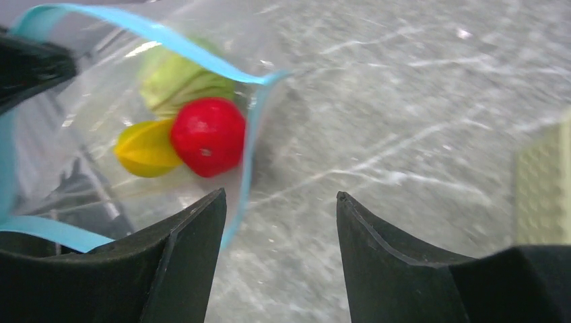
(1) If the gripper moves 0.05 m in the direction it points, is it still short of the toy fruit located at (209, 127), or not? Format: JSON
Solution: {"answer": true}
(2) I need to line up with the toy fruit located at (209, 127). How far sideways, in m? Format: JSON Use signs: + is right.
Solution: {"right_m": -0.062}
